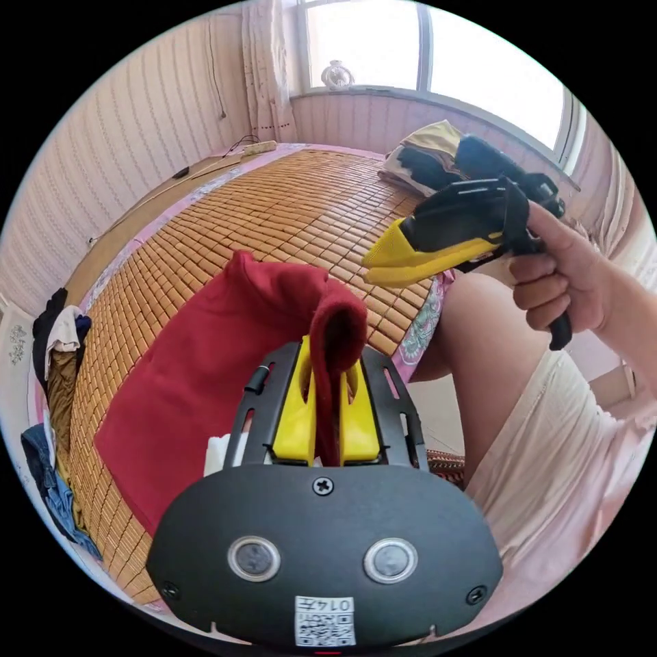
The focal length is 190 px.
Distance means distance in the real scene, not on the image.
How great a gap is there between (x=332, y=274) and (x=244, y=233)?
0.249 meters

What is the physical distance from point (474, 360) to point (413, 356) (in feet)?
0.297

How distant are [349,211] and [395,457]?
477mm

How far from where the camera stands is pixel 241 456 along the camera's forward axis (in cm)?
5.7

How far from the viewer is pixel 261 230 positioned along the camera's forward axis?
0.380 meters

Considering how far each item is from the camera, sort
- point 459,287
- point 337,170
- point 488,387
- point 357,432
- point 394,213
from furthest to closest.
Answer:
point 337,170 > point 394,213 > point 459,287 > point 488,387 > point 357,432

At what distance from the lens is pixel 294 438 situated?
0.064m

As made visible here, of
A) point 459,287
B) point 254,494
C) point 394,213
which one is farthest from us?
point 394,213

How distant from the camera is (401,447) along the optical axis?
61mm

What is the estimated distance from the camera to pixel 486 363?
0.202 metres

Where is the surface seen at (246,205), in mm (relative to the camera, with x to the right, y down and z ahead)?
(-240, -369, 444)

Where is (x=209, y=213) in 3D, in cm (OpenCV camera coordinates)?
(-36.7, -37.1, 44.7)

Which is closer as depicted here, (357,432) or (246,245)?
(357,432)

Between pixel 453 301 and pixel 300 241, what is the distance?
305 millimetres

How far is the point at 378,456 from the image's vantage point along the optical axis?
0.061 meters

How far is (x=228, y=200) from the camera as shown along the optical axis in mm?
473

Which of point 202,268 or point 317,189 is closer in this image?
point 202,268

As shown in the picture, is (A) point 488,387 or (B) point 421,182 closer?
(A) point 488,387

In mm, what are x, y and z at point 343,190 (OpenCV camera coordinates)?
(38, -409, 454)

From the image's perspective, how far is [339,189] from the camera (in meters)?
0.456

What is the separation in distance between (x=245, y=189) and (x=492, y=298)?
736 mm

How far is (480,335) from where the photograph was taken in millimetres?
224

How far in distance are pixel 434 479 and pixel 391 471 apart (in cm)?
1.5
